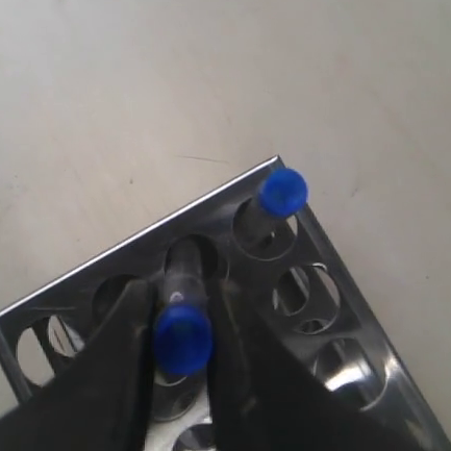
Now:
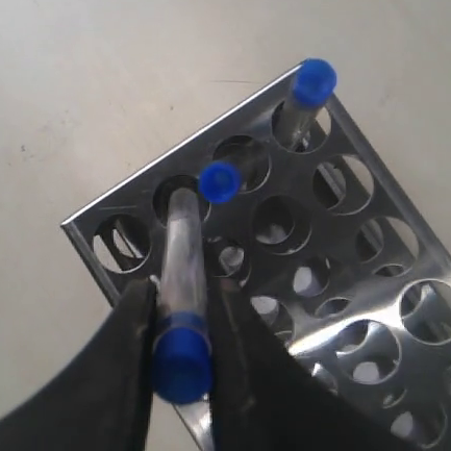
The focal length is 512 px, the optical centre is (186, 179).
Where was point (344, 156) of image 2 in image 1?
[309, 265]
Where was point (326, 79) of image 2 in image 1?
[297, 192]
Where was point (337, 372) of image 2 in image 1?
out of view
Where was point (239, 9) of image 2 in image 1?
[209, 85]
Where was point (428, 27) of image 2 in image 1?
[402, 121]
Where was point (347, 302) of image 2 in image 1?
hidden
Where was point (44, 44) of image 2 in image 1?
out of view
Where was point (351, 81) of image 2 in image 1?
[321, 170]
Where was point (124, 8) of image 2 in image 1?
[89, 73]
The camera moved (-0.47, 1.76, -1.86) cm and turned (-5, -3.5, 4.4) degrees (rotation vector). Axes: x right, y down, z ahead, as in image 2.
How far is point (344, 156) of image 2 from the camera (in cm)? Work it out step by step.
Match in image 1: (309, 265)
Lens distortion: small
Without the rotation = (309, 265) rotated by (5, 3.5, -4.4) degrees = (346, 210)
Disparity in y = 210 - 156 = 54 px
Pixels from centre = 210 - 179 = 31 px
Depth = (focal length * move down - pixels from centre * move ahead) / disparity = (512 * 1.76 - 31 * (-1.86)) / 54 = (901.12 - (-57.66)) / 54 = 958.78 / 54 = 17.8 cm
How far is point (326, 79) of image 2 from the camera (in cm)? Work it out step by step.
Match in image 1: (297, 192)
Lens distortion: small
Without the rotation = (297, 192) rotated by (5, 3.5, -4.4) degrees = (329, 137)
Disparity in y = 137 - 79 = 58 px
Pixels from centre = 137 - 179 = -42 px
Depth = (focal length * move down - pixels from centre * move ahead) / disparity = (512 * 1.76 - (-42) * (-1.86)) / 58 = (901.12 - 78.12) / 58 = 823 / 58 = 14.2 cm
